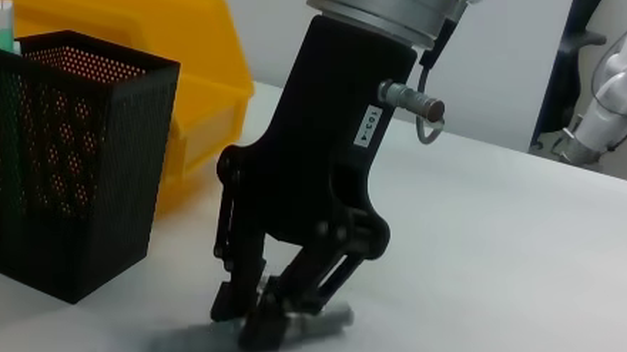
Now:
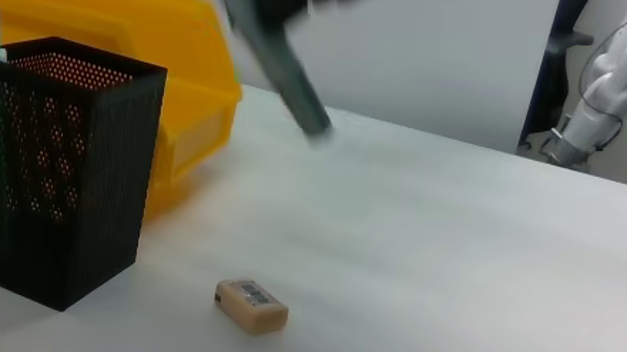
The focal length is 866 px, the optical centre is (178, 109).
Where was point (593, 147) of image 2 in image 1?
[605, 147]
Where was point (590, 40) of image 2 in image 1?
[603, 40]
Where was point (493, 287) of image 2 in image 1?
[505, 285]
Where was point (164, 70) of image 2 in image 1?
[177, 64]
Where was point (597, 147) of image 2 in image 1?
[609, 147]
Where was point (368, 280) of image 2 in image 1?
[379, 277]
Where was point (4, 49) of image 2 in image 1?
[18, 42]
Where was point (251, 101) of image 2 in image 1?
[263, 98]
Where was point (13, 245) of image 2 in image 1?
[25, 238]
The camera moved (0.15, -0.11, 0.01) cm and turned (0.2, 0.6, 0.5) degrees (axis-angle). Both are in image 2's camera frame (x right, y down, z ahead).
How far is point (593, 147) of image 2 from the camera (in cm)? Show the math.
In image 1: (605, 147)
Lens distortion: small
With the camera's turn undone = (605, 147) rotated by (-0.2, -0.6, -0.5) degrees = (594, 146)
Disparity in x = 594 − 593 = 1 px, too small to triangulate
Estimated depth ≈ 196.7 cm
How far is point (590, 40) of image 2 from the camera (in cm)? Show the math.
In image 1: (603, 40)
Lens distortion: small
With the camera's turn undone = (603, 40) rotated by (-0.2, -0.6, -0.5) degrees = (591, 40)
Disparity in x = 591 − 590 = 1 px, too small to triangulate
Estimated depth ≈ 238.3 cm
